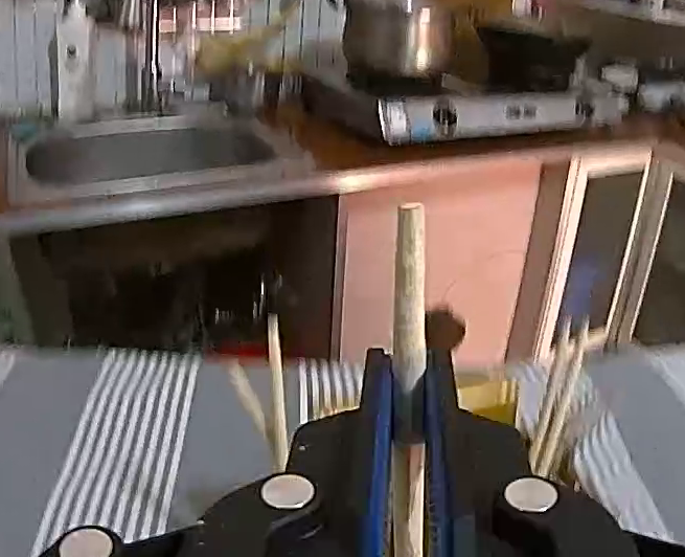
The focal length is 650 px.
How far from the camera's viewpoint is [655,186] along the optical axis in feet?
4.929

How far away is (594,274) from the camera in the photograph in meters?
1.591

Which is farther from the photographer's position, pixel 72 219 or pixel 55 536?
pixel 72 219

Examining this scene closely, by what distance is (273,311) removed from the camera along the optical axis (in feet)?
4.772

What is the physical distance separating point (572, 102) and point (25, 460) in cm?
133.4

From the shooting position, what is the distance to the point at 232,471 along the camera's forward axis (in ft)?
1.520

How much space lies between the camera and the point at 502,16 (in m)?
1.487

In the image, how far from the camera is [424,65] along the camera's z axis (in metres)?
1.265

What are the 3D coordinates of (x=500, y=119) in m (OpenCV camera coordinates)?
(0.325, -0.326, 1.278)

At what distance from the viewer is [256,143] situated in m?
1.196

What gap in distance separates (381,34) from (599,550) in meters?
1.276

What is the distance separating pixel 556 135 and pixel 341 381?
103.2 cm

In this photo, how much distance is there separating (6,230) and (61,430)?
18.71 inches

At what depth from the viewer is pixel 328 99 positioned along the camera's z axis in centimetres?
132.5

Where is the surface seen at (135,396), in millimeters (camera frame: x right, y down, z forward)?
(-176, 101, 523)

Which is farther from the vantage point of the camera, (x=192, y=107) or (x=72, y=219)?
(x=192, y=107)

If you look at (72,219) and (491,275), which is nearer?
(72,219)
